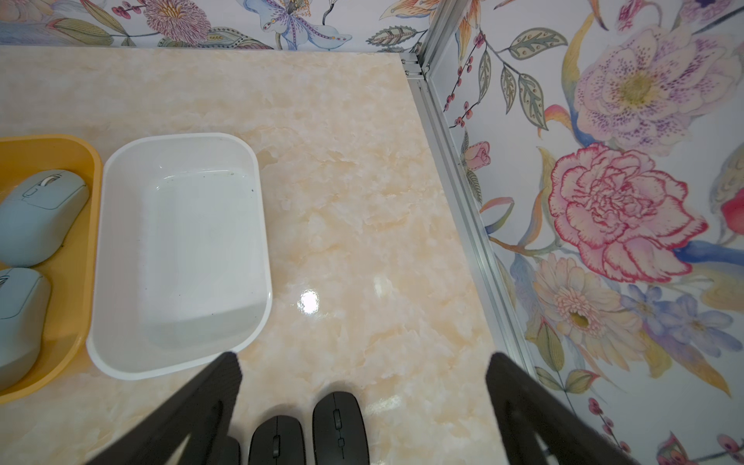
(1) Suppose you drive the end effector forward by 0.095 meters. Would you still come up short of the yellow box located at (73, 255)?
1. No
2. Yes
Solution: 2.
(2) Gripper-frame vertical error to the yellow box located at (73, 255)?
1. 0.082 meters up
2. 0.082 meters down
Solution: 2.
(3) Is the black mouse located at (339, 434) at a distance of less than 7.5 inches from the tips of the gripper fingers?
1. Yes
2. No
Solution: 2.
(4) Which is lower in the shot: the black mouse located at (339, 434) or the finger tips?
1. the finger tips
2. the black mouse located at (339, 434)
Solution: 2.
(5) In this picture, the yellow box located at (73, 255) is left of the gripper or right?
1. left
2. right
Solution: 1.
